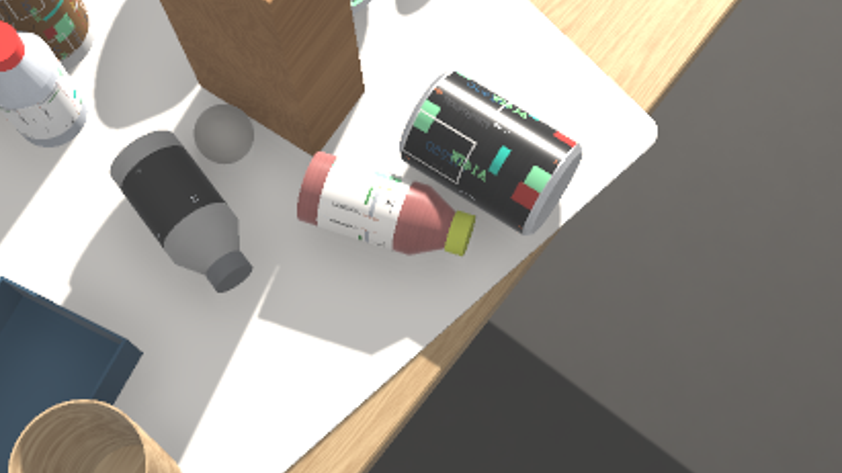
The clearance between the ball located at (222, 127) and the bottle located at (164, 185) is 8 mm.
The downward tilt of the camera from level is 71°.
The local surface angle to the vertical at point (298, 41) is 0°.
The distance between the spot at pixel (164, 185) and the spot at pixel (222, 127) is 60 mm.
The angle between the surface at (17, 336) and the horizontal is 0°.
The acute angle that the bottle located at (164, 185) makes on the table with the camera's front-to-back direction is 32°.
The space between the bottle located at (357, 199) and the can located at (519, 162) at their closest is 5 mm.
